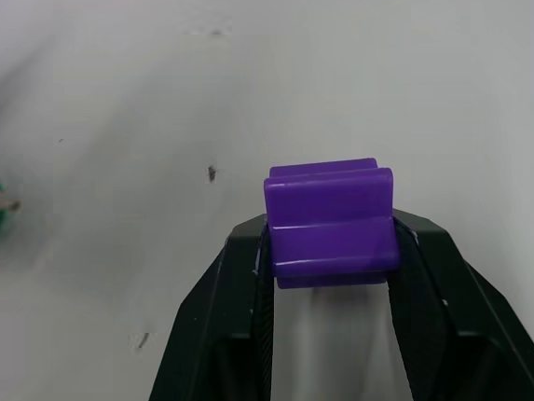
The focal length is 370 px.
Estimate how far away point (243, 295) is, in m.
0.064
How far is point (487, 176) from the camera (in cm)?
12.2
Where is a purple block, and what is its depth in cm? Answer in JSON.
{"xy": [330, 210], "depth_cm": 8.4}
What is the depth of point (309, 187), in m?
0.082
